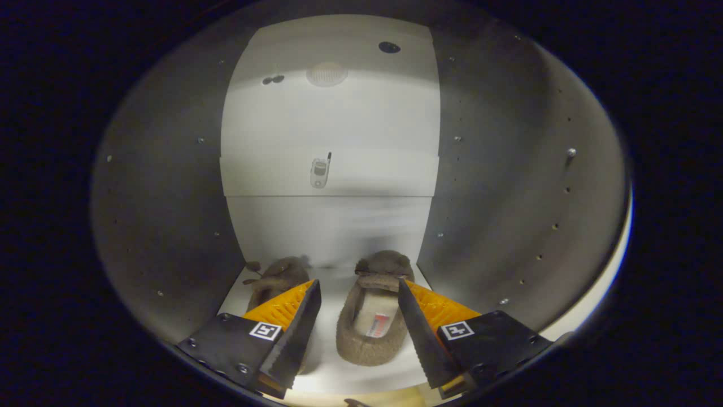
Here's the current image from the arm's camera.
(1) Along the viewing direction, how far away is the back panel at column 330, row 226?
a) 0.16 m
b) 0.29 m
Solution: b
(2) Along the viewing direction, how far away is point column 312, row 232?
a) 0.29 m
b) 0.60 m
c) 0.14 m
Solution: a
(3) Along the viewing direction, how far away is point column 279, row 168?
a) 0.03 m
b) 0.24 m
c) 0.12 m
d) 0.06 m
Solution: b
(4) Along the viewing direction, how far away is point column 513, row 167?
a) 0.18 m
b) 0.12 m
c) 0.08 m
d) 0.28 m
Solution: b
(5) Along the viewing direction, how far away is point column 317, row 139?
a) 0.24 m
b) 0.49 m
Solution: a
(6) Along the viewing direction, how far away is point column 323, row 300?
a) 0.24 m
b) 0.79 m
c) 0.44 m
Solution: a
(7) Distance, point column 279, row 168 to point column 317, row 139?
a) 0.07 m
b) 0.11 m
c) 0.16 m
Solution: a
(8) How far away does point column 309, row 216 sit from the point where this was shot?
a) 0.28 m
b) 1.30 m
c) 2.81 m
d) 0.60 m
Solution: a
